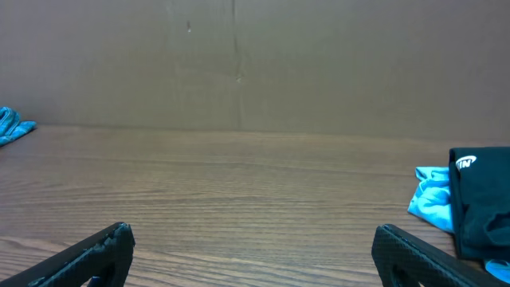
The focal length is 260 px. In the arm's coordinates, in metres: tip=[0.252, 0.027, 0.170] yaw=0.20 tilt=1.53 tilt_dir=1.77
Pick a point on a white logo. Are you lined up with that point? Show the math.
White logo: pixel (464, 162)
Where the gripper would land, going straight down: below the picture
Gap right in the picture ~ 0.288 m
Gap up in the picture ~ 0.234 m
Picture right, in the arm's axes = (cos(yaw), sin(yaw)) = (cos(0.20), sin(0.20)) = (0.980, 0.199)
Picture up, in the arm's axes = (-sin(yaw), cos(yaw)) = (-0.199, 0.980)
Move = gap right * picture right + gap up * picture up = 0.288 * (0.980, 0.199) + 0.234 * (-0.199, 0.980) = (0.236, 0.287) m
New position = tip + move = (0.252, 0.027) + (0.236, 0.287) = (0.488, 0.314) m
Length of the move = sqrt(0.236**2 + 0.287**2) = 0.372 m
Lined up (within 0.02 m)? 0.372 >= 0.02, so no
